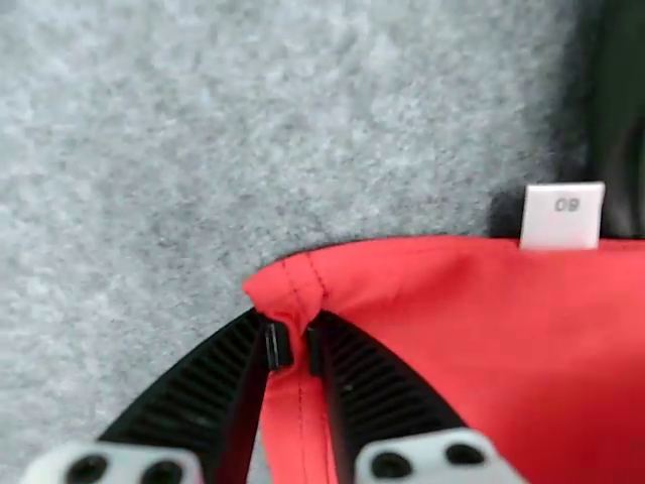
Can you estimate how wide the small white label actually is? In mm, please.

approximately 16 millimetres

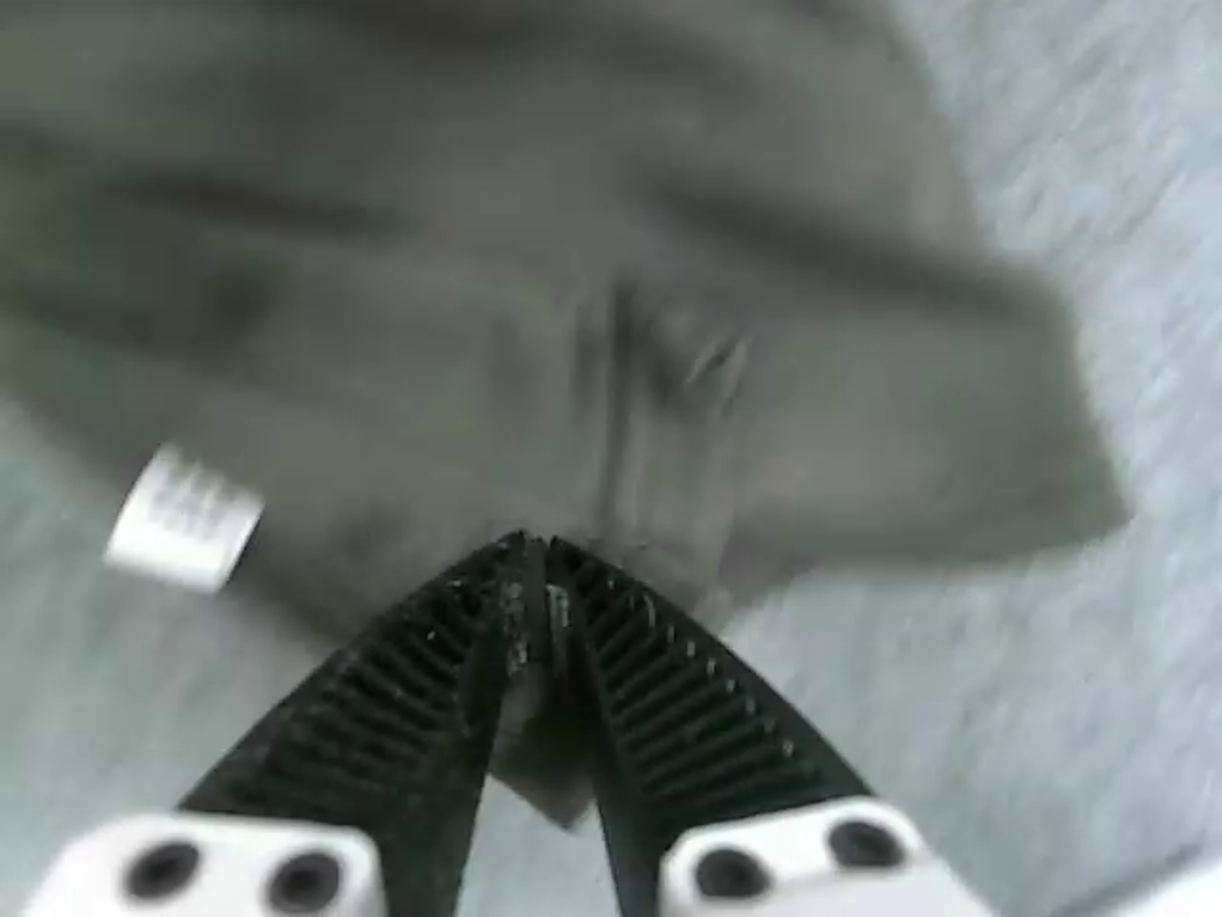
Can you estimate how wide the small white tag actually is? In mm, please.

approximately 23 millimetres

